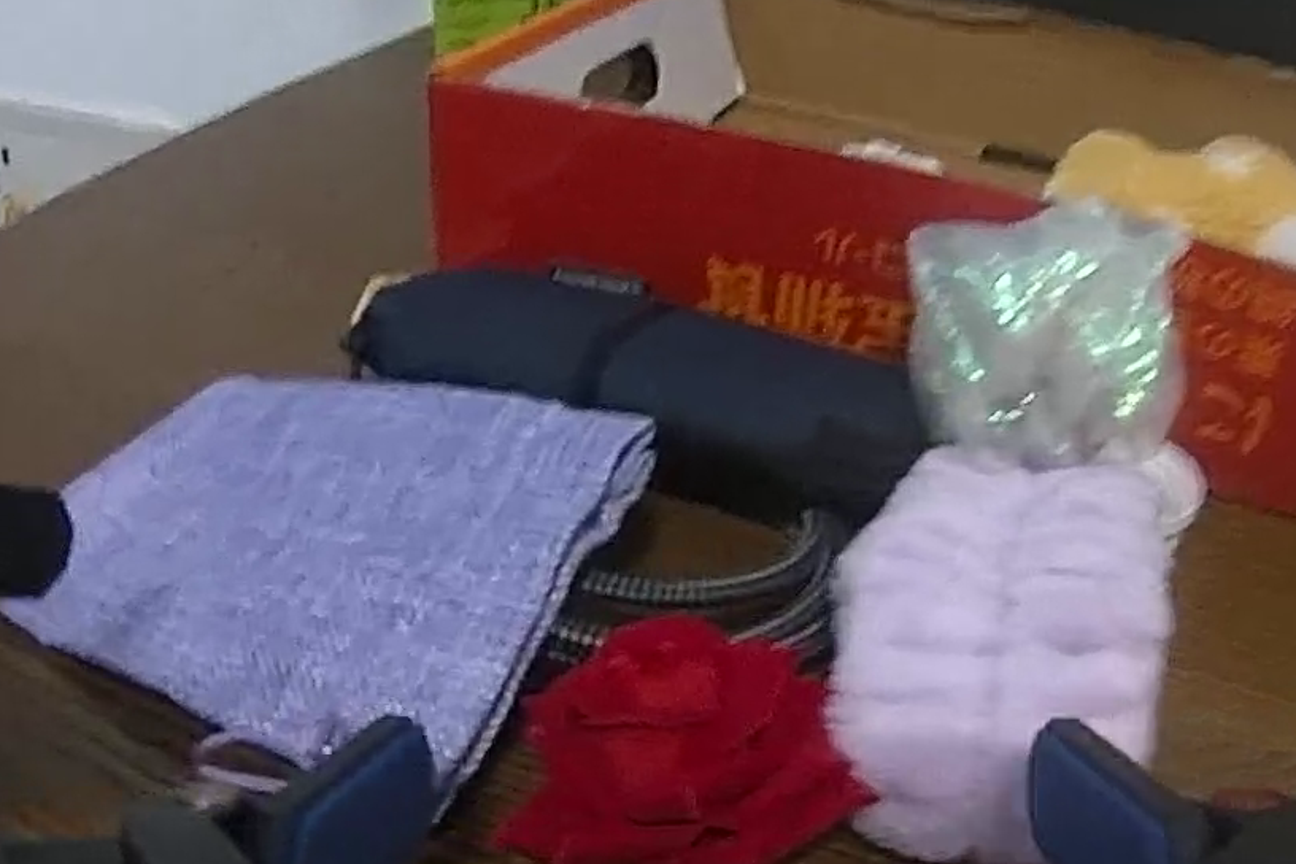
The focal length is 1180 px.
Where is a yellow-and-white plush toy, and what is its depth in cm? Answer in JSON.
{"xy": [1239, 189], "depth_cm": 35.0}
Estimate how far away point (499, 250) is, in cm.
33.2
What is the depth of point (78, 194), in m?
0.413
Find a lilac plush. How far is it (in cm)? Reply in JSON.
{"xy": [1001, 599], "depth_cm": 20.1}
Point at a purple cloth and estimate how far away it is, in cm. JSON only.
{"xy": [304, 563], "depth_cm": 22.2}
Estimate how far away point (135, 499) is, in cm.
25.2
